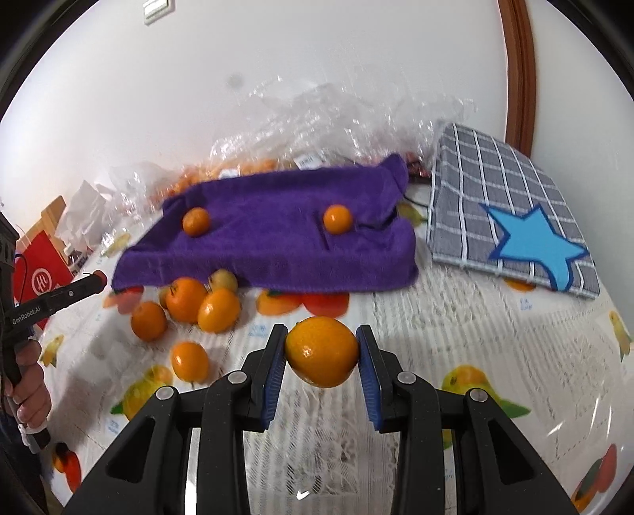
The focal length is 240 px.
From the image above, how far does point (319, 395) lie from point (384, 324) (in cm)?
7.5

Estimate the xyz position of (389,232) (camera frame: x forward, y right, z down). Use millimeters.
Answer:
(234, 67, -37)

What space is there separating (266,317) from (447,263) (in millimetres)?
175

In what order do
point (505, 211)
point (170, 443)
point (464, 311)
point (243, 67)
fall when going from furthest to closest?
point (243, 67) > point (505, 211) > point (464, 311) > point (170, 443)

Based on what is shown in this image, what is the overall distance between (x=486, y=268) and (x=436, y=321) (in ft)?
0.26

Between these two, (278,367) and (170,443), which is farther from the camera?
(278,367)

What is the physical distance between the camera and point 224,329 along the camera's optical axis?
0.652 feet

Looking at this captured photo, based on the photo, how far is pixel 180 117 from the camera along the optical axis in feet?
1.39

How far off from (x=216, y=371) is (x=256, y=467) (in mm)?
83

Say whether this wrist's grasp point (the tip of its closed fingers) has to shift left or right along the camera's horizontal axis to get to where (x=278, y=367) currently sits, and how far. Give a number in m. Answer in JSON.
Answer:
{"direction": "left", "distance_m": 0.019}

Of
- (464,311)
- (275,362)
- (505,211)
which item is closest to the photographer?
(275,362)

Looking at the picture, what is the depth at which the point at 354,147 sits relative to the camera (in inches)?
14.83

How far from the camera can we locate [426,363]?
156 mm

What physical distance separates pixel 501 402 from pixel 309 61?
58.5cm

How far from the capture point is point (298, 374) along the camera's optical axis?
10.3 centimetres

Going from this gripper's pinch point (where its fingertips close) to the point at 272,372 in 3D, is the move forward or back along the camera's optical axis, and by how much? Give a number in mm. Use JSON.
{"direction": "back", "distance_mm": 46}

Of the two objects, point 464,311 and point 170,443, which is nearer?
point 170,443

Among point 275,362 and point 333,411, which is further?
point 333,411

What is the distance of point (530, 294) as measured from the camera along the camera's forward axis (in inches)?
6.97

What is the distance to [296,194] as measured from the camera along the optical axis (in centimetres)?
35.9

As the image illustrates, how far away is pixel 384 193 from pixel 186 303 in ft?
0.84

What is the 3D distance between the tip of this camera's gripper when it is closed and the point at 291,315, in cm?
7.8

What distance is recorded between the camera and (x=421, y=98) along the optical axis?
0.28m

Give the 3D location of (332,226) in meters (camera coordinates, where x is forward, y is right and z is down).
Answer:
(0.260, 0.011, -0.046)

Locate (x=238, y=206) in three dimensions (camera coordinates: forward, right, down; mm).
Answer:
(362, -132, -100)

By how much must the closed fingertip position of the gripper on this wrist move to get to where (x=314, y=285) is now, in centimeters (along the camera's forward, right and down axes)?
(8.1, -0.7, -2.2)

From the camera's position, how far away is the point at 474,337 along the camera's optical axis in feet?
0.53
